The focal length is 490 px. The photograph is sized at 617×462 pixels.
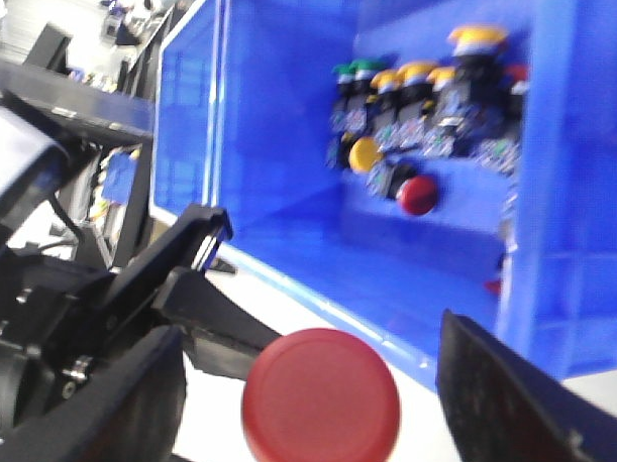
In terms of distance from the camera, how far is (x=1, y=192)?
0.144 meters

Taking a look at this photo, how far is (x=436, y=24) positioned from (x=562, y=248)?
1.082 ft

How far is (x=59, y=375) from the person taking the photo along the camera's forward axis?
0.159 m

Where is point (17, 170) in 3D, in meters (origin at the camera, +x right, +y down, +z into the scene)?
(-0.085, -0.018, 0.146)

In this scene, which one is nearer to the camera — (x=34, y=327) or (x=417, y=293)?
(x=34, y=327)

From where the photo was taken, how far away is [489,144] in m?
0.370

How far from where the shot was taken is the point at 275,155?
22.01 inches

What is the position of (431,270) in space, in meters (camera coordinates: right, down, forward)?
(0.105, 0.034, 0.423)

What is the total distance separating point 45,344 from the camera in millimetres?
154

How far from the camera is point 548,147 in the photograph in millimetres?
179

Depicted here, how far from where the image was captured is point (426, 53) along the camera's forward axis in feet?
1.505

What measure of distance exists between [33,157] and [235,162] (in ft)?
1.301

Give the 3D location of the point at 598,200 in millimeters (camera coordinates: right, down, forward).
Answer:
(112, -12, 193)

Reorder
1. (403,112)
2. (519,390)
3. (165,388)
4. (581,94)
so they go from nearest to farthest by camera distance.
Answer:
(519,390)
(165,388)
(581,94)
(403,112)

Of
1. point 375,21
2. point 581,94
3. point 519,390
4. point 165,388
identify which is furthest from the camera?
point 375,21

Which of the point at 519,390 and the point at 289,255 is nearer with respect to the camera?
the point at 519,390

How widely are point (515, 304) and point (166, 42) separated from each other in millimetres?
793

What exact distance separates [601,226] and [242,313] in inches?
5.64

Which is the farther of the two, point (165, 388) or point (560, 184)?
point (560, 184)

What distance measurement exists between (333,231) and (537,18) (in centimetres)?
40.5

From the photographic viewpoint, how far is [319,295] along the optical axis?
333mm

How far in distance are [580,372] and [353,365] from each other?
129 mm

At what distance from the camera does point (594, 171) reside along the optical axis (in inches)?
7.50
